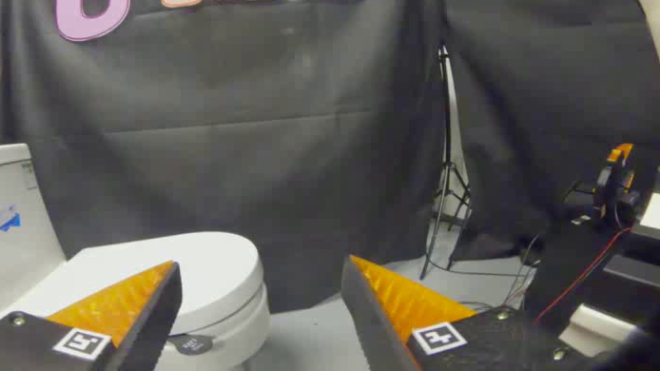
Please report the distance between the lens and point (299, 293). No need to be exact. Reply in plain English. Looks like 99 centimeters.
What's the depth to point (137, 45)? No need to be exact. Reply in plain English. 67 centimeters from the camera.
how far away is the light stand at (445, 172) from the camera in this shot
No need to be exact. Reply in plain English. About 113 centimeters from the camera.
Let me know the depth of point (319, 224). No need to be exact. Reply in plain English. Roughly 94 centimeters.
